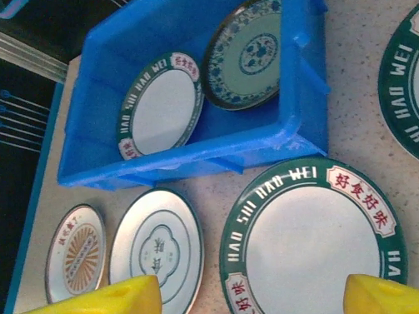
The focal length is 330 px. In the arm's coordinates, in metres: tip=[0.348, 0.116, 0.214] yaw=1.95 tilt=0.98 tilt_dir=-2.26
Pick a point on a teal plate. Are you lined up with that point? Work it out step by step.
Teal plate: at (246, 51)
Going straight down, the gripper lands at: (406, 290)
Error right in the picture ≈ -0.130 m
Error up in the picture ≈ 0.270 m
Picture right, in the arm's axes = (cos(yaw), sin(yaw)) = (cos(1.95), sin(1.95)) = (-0.370, 0.929)
Picture up, in the arm's axes = (-sin(yaw), cos(yaw)) = (-0.929, -0.370)
Move = error right × picture right + error up × picture up = -0.130 × (-0.370, 0.929) + 0.270 × (-0.929, -0.370) = (-0.203, -0.221) m
New position = tip + move = (0.348, 0.116) + (-0.203, -0.221) = (0.145, -0.105) m
Distance to move = √((-0.203)² + (-0.221)²) = 0.300 m
Lined up (within 0.02 m)? 0.300 ≥ 0.02, so no
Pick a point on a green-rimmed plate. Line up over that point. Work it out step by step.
Green-rimmed plate: at (158, 105)
Going straight down, the gripper lands at: (406, 290)
Error right in the picture ≈ -0.292 m
Error up in the picture ≈ 0.258 m
Picture right, in the arm's axes = (cos(yaw), sin(yaw)) = (cos(1.95), sin(1.95)) = (-0.370, 0.929)
Picture up, in the arm's axes = (-sin(yaw), cos(yaw)) = (-0.929, -0.370)
Move = error right × picture right + error up × picture up = -0.292 × (-0.370, 0.929) + 0.258 × (-0.929, -0.370) = (-0.132, -0.367) m
New position = tip + move = (0.348, 0.116) + (-0.132, -0.367) = (0.216, -0.251) m
Distance to move = √((-0.132)² + (-0.367)²) = 0.390 m
Lined up before moving (within 0.02 m)? 0.390 ≥ 0.02, so no
